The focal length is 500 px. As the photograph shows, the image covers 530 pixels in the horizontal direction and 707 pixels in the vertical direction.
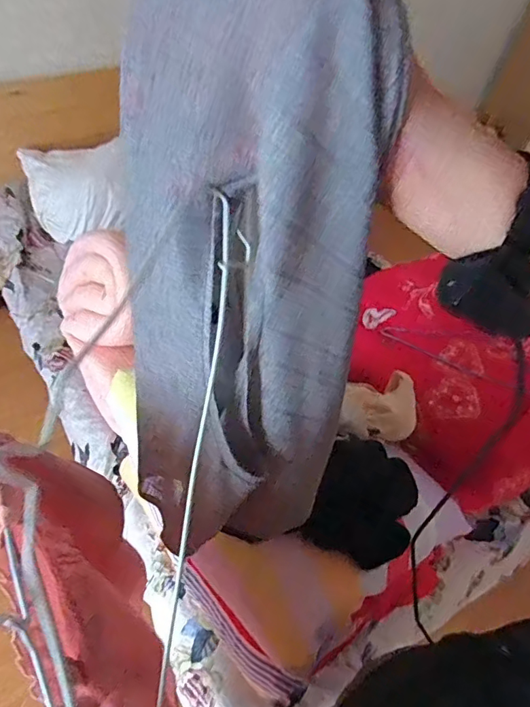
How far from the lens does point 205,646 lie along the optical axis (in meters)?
0.890

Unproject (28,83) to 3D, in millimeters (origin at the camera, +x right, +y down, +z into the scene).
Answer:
(-758, -826, 1728)

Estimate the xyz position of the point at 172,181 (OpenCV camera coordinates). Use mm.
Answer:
(-59, -103, 335)

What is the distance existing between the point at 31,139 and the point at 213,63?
1809 mm

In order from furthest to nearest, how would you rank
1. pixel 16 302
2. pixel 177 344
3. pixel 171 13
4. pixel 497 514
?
pixel 16 302 → pixel 497 514 → pixel 177 344 → pixel 171 13

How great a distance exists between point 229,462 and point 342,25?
0.304 metres

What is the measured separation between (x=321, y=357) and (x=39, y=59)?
6.154ft

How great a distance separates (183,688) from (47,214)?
153.3 cm

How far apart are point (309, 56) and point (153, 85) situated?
0.328 feet

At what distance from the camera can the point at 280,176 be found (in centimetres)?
30.3

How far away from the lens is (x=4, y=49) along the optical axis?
5.777 feet

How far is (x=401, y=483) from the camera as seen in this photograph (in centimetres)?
81.0

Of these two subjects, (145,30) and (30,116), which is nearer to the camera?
(145,30)

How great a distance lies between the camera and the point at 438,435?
3.305 feet

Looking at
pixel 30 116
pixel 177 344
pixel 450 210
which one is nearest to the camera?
pixel 450 210

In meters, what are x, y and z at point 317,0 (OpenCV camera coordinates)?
(0.024, -0.157, 0.261)

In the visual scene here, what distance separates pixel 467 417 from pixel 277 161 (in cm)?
81.7

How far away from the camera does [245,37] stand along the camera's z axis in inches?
11.40

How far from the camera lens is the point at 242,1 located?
283 millimetres

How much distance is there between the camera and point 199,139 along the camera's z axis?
1.050 ft

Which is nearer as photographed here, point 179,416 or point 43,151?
point 179,416

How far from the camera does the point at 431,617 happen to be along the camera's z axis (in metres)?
1.035

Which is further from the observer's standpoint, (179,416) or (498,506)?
(498,506)
